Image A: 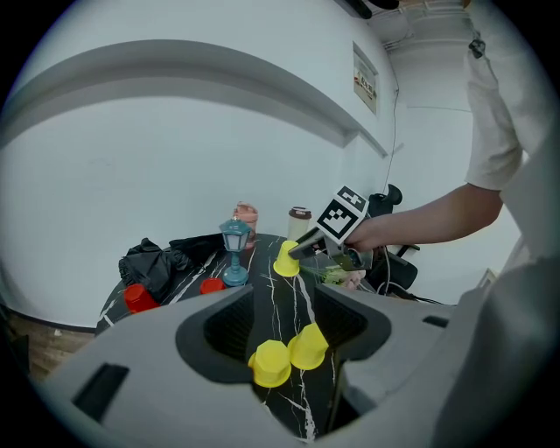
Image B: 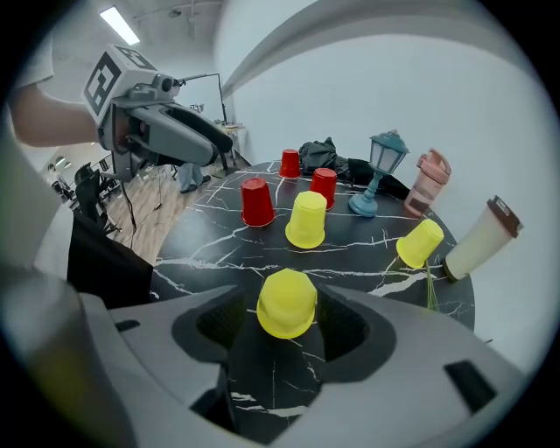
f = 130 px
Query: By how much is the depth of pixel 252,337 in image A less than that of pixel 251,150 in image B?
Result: 169.9 centimetres
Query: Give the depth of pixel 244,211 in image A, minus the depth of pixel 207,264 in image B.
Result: 29.1 centimetres
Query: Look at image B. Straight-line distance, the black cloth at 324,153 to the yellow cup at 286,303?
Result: 45.4 centimetres
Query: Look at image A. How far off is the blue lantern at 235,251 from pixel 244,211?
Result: 21.0 centimetres
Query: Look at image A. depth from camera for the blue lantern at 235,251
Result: 31.9 centimetres
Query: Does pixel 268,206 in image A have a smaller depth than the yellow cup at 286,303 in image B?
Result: no
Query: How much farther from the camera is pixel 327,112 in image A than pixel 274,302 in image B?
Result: 55.7 centimetres
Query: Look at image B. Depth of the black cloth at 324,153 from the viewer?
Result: 40.8 centimetres
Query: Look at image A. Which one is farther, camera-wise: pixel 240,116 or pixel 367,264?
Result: pixel 240,116
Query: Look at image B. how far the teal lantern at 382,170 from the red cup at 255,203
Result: 25.5 centimetres
